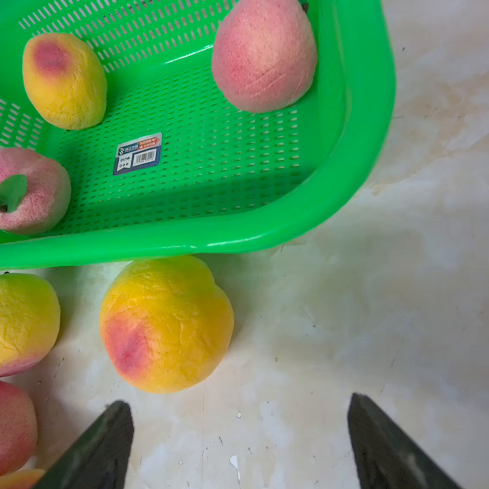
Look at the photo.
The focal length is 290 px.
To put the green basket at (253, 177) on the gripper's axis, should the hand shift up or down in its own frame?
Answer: up
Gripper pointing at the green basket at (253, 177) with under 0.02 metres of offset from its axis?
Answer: no
